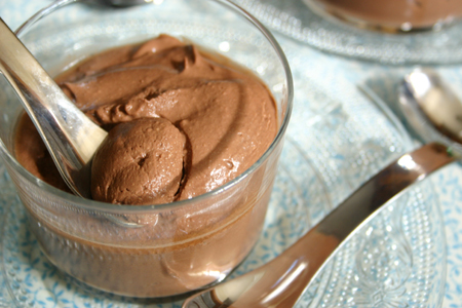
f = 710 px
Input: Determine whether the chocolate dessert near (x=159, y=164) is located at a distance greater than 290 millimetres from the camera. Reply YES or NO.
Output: NO
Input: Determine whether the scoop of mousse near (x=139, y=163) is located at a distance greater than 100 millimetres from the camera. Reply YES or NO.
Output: YES
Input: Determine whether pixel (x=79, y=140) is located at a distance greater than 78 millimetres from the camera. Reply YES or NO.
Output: YES
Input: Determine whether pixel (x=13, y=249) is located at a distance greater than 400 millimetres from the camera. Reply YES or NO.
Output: NO
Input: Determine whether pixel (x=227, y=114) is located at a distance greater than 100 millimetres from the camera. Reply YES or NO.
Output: YES
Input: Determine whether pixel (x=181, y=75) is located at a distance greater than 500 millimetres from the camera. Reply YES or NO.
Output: NO
